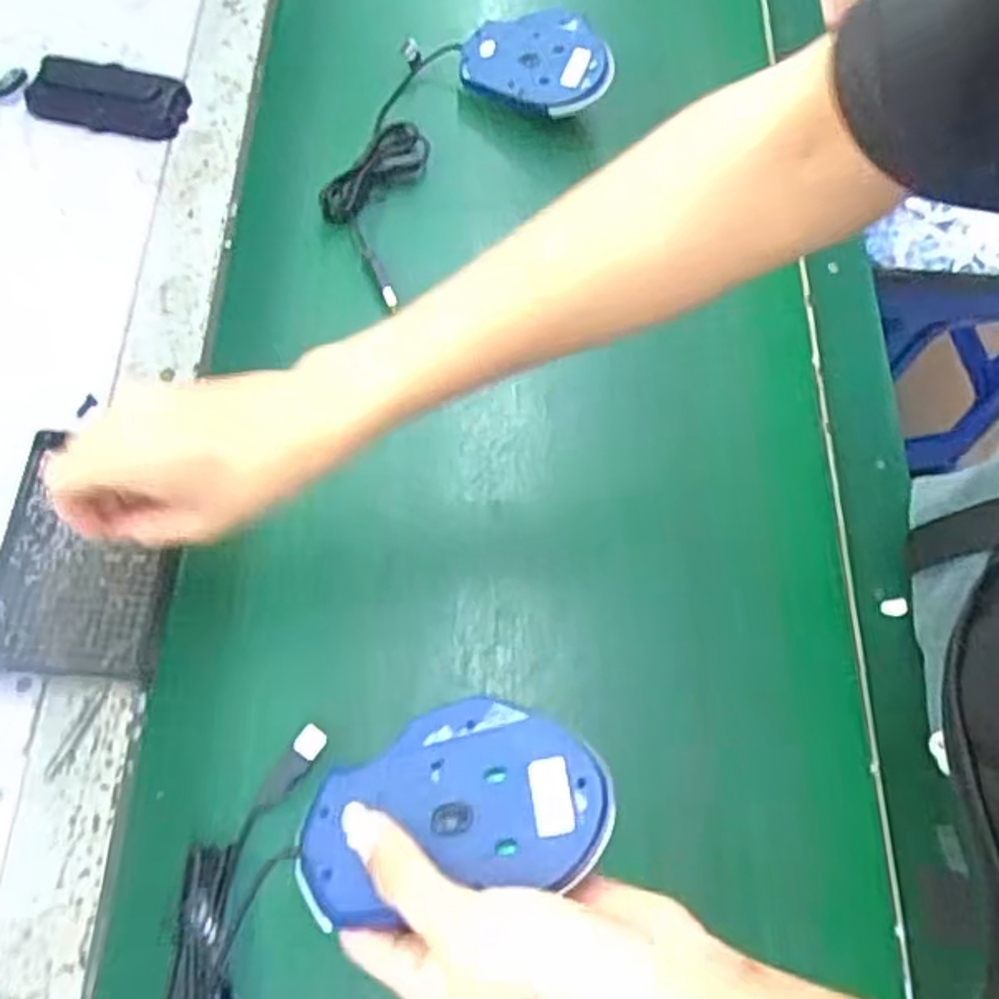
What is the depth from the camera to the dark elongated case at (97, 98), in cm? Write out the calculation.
Edge pixels: (29, 82), (187, 118)
Real size parallel to the image plane ≈ 11.6 cm
Apparent size = √((187 − 29)² + (118 − 82)²) = 162 px
Focal length ≈ 930 px
Depth = focal length × real size ÷ apparent size = 930 × 11.6 ÷ 162 = 66.6 cm
